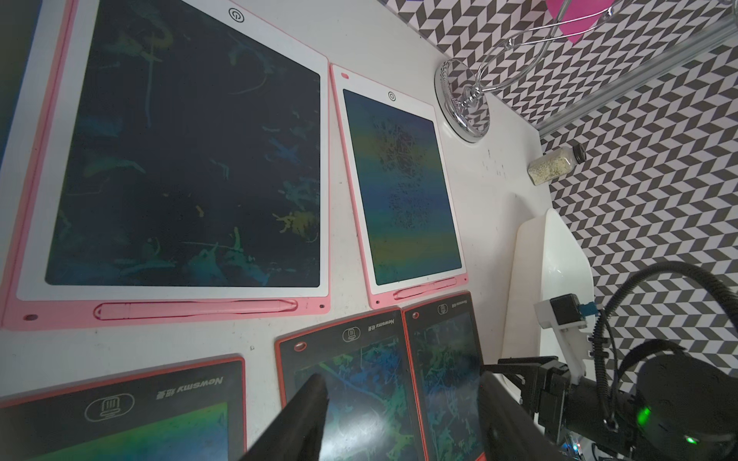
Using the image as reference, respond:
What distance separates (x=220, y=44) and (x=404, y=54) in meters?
0.291

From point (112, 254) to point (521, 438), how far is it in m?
0.252

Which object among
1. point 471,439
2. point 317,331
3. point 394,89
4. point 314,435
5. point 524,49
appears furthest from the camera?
point 524,49

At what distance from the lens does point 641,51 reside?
0.580 metres

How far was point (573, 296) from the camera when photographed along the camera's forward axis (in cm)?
30.1

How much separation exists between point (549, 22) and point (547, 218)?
0.359m

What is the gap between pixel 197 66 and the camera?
0.232 metres

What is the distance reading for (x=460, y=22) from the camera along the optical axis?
0.485 m

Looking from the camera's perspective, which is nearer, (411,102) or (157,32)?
(157,32)

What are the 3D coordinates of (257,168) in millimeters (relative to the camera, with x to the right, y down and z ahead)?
(-124, -68, 248)

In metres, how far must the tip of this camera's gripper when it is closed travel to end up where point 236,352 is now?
0.172

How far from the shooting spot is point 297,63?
298mm

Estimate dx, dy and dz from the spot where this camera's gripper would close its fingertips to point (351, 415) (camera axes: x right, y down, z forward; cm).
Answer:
(-3.6, 10.9, 16.1)

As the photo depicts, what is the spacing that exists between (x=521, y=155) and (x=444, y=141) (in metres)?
0.330

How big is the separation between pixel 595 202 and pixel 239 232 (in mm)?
859

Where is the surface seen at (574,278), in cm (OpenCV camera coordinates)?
(44.4, 7.5, 61.1)

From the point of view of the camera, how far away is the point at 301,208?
0.878 feet

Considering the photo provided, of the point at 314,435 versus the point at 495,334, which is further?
the point at 495,334

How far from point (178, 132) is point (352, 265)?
19.2 cm

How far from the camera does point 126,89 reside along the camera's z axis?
0.651ft

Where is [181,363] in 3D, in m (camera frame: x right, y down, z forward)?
(-0.151, 0.083, 0.189)

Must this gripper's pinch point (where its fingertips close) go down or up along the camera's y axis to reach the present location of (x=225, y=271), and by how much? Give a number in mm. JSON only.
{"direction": "up", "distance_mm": 29}

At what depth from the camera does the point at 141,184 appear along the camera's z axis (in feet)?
0.634

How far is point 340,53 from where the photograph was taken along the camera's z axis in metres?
0.346

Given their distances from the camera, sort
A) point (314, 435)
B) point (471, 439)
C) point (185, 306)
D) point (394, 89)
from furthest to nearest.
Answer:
point (394, 89) → point (471, 439) → point (185, 306) → point (314, 435)

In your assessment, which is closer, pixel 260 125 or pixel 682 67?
pixel 260 125

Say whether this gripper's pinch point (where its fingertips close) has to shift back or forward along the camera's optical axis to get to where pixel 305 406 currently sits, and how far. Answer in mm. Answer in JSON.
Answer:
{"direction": "back", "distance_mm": 22}
